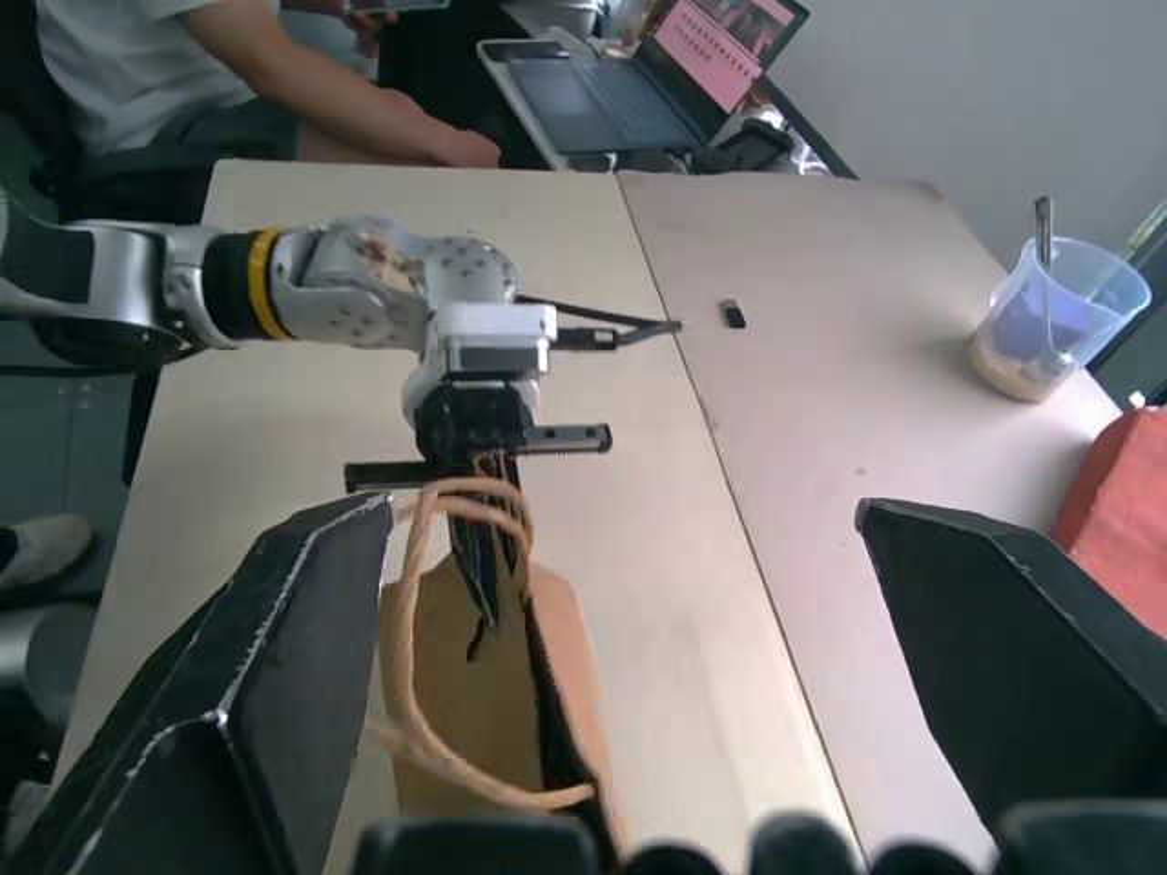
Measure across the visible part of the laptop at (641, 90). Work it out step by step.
Physical size ≈ 35.6 cm
Edge pixels: (541, 125), (788, 39)
Apparent size = sqrt((788 - 541)^2 + (125 - 39)^2) = 262 px
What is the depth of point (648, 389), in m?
0.551
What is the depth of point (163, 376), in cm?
47.0
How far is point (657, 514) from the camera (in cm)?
47.7
